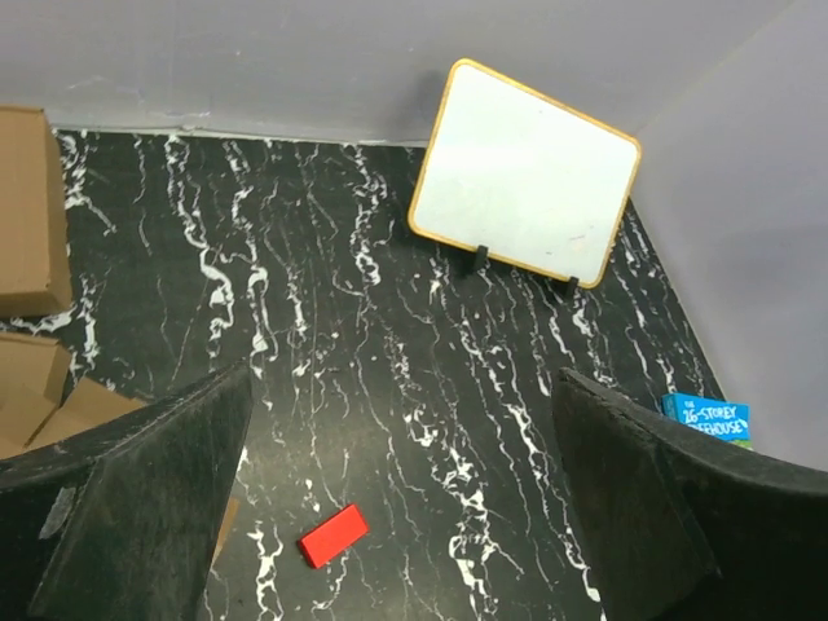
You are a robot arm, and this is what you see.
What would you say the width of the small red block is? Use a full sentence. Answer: To grasp the small red block, the gripper must open about 28 millimetres.
